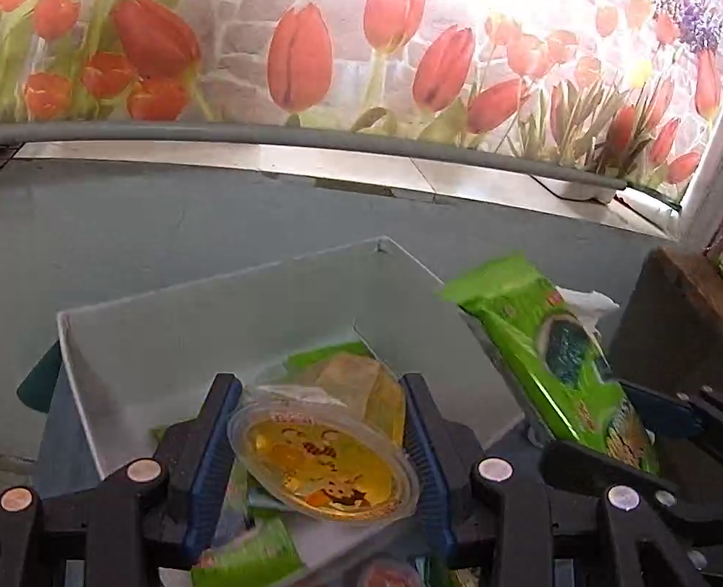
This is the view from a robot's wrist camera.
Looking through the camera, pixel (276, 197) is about 457 mm away.
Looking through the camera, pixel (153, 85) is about 324 mm away.
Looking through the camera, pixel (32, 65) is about 267 mm away.
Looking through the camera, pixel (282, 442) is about 104 mm away.
